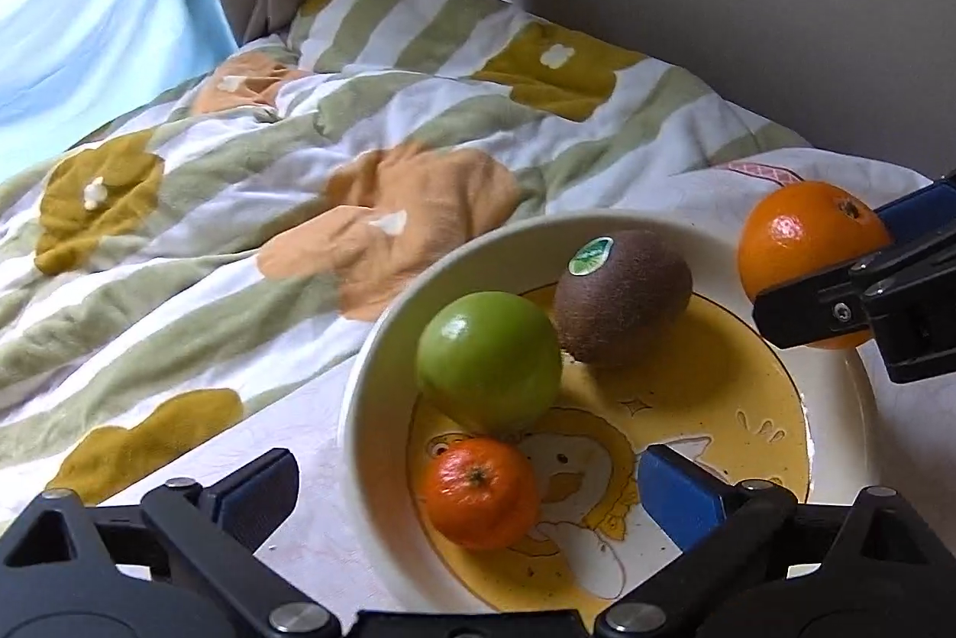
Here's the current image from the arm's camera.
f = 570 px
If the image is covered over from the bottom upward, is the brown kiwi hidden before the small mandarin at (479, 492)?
No

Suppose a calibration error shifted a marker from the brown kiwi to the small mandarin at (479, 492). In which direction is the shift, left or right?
Left

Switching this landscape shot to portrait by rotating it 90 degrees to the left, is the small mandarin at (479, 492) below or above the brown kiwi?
Below

